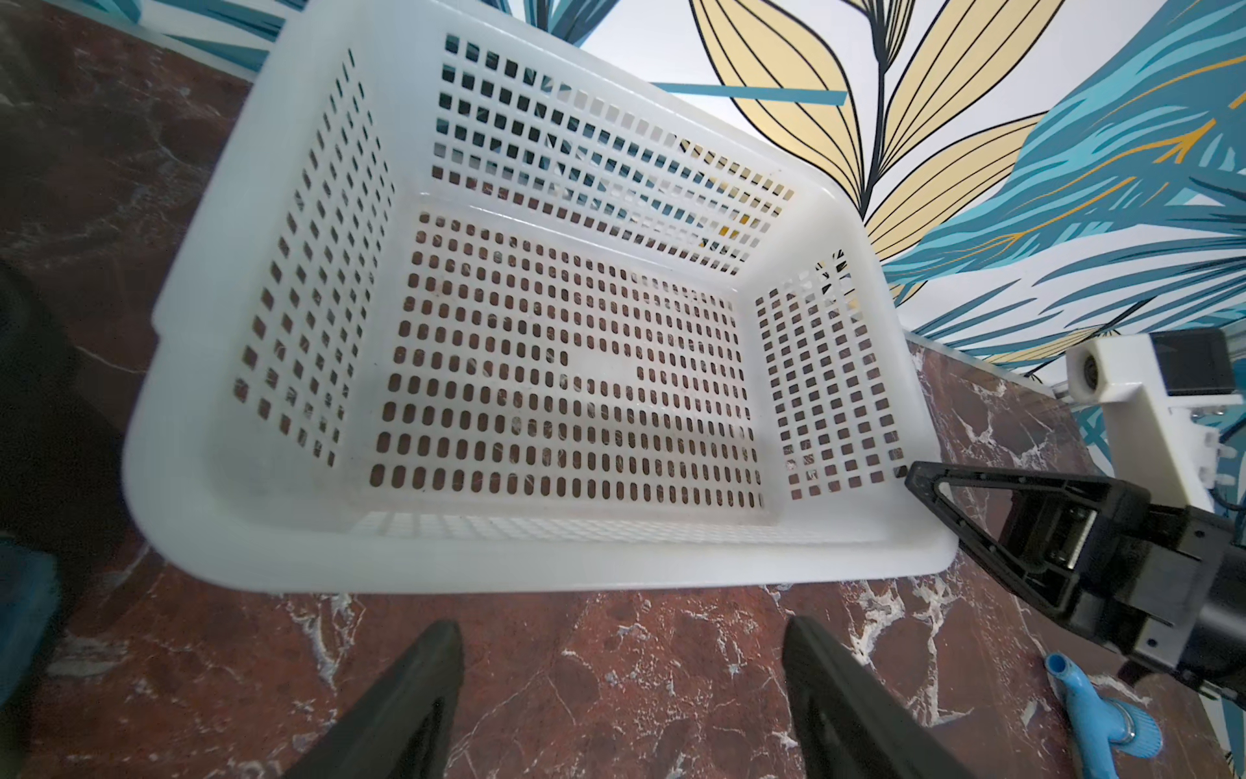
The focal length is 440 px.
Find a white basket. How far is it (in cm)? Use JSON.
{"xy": [534, 352], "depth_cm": 28.4}
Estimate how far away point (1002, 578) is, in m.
0.214
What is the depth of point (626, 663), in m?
0.240
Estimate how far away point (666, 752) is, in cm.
23.2
